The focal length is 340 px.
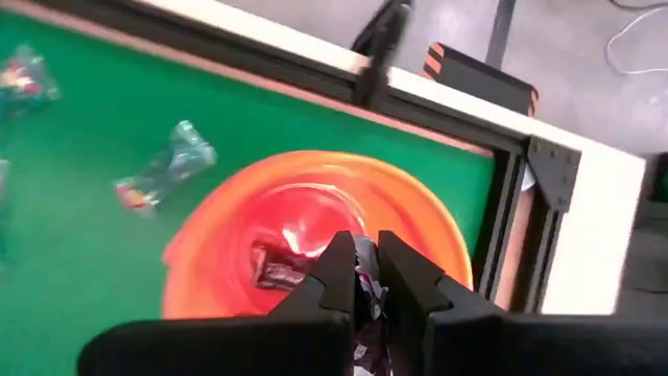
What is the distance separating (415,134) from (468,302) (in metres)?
0.242

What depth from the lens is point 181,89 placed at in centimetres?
24.6

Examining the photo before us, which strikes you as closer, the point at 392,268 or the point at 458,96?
the point at 392,268

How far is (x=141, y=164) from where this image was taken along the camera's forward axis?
0.240m

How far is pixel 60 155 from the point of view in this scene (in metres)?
0.228

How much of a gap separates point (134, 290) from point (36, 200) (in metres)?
0.088

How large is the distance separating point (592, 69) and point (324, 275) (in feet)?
5.878

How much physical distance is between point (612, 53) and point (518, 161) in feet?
5.318

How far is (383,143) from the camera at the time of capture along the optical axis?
0.937 ft

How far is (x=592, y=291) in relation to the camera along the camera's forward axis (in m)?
0.337

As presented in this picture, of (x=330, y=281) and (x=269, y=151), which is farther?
(x=269, y=151)

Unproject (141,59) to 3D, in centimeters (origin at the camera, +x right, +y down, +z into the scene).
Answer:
(-14.2, -9.1, 24.0)

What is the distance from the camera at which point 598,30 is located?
4.681ft

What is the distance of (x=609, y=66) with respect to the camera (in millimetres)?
1442

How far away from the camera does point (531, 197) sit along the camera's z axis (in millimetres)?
310

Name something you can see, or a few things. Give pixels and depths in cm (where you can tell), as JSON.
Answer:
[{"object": "greenish candy", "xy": [167, 166], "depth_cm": 24.4}, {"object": "small dark-wrapped candy", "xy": [363, 290]}, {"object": "orange bucket", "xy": [209, 230], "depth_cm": 14.9}]

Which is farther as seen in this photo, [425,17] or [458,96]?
[425,17]

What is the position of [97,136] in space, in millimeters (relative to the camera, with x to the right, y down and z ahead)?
(-169, -36, 233)
